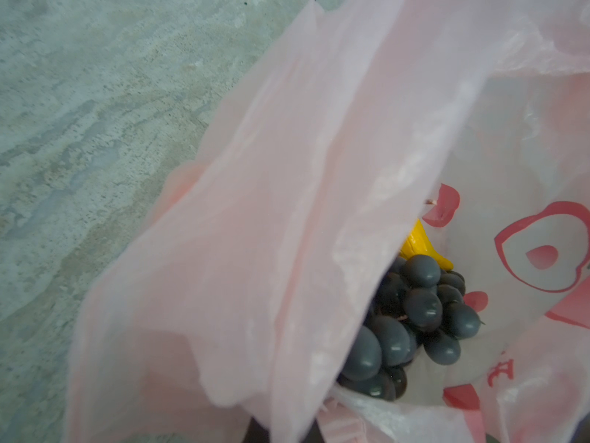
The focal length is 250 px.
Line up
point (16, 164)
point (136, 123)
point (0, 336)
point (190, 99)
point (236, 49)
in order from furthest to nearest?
point (236, 49) → point (190, 99) → point (136, 123) → point (16, 164) → point (0, 336)

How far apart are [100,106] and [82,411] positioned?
15.0 centimetres

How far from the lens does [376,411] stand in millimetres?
86

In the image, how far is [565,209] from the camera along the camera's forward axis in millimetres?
174

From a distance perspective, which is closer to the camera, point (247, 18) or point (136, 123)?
point (136, 123)

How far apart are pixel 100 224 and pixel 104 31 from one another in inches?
5.00

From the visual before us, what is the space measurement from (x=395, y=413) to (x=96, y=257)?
149mm

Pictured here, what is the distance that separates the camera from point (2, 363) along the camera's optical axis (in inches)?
3.81

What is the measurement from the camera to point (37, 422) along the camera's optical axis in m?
0.096

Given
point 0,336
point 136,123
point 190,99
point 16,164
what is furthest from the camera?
point 190,99

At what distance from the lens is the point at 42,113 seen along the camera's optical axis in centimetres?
13.2

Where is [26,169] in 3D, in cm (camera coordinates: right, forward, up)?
(-13.6, 12.1, 2.5)

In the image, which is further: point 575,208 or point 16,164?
point 575,208

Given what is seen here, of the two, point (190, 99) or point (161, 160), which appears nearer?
point (161, 160)

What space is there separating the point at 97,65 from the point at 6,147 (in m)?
0.069

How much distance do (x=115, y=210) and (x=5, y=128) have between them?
0.064 meters

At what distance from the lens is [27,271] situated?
10.9 centimetres

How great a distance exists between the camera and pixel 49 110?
134mm

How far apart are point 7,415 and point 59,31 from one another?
19.2 centimetres

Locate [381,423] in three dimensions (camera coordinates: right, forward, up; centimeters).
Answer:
(3.0, 8.6, -6.6)

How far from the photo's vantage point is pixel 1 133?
12.1cm

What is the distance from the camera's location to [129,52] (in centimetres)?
16.6

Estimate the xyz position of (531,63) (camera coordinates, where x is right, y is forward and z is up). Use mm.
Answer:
(113, 124, 71)
